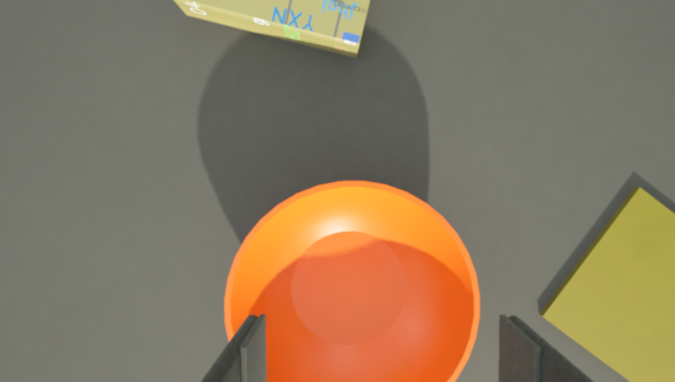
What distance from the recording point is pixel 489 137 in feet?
0.786

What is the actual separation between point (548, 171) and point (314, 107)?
147 mm

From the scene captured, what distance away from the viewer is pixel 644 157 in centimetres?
24.3

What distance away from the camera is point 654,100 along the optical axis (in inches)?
9.50

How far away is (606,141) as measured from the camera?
242 mm

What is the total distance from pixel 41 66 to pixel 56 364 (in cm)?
17.7

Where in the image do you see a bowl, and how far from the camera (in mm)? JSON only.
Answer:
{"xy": [357, 288], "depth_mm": 237}

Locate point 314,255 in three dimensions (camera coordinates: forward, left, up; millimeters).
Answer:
(235, 13, -39)

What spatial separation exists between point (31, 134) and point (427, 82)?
9.26 inches

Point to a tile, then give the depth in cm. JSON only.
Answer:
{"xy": [625, 293], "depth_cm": 24.2}

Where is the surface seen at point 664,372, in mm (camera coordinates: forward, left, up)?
(244, -202, -112)

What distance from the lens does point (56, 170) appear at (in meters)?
0.233

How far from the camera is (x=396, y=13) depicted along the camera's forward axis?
23.5 centimetres

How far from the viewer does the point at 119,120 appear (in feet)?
0.765

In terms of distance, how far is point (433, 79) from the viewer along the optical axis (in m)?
0.237

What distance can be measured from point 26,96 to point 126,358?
0.166 meters
